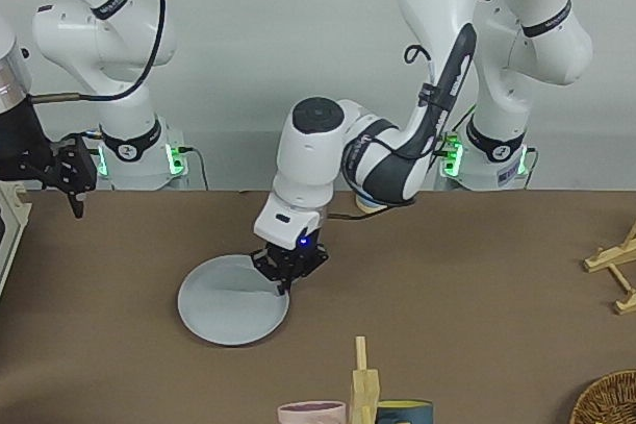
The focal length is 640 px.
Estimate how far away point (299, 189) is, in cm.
88.3
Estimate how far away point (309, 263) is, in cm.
105.9
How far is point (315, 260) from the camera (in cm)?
105.3
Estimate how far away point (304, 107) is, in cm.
83.5
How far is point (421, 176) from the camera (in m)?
0.895
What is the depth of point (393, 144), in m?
0.871
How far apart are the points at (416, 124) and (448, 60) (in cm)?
8.8
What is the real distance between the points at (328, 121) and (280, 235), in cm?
17.1
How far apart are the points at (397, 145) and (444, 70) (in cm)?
11.3
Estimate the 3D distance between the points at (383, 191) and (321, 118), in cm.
13.3
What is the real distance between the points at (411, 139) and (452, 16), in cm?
16.0
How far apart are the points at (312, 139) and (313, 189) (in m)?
0.080
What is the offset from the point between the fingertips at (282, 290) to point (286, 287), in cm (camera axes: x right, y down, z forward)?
0.8, -0.5, -2.0
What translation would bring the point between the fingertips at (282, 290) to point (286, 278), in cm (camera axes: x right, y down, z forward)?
0.9, -1.9, -2.9
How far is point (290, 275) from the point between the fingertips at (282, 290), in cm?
5.3
